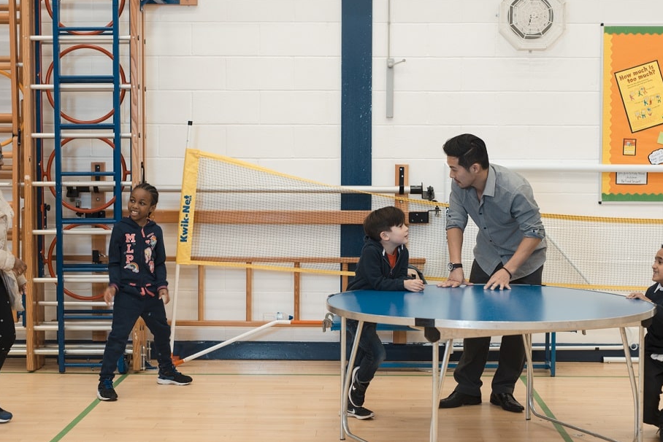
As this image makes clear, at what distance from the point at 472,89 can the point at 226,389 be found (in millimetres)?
2516

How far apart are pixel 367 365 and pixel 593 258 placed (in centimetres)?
213

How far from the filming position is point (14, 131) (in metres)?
4.99

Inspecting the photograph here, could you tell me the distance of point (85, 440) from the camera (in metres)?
3.77

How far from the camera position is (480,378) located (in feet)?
15.6

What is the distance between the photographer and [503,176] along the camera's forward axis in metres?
4.11

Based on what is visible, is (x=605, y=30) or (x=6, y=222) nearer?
(x=6, y=222)

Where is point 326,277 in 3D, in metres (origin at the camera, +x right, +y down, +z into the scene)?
(-0.04, 0.39, 5.55)

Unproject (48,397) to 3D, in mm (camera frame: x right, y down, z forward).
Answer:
(-1579, 984, 4564)

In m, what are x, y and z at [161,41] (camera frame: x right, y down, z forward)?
(-1.13, -1.20, 5.45)

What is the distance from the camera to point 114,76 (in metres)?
5.06

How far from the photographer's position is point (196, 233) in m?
5.49

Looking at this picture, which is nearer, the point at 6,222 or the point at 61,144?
the point at 6,222

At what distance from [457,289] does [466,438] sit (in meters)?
0.70

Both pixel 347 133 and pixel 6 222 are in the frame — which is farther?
pixel 347 133

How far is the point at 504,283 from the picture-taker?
388cm

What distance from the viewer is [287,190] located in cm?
539

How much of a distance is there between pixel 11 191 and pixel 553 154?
144 inches

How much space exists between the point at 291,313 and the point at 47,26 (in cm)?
253

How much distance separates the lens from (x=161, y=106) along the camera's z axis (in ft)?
18.0

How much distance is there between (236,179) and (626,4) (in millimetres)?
2837
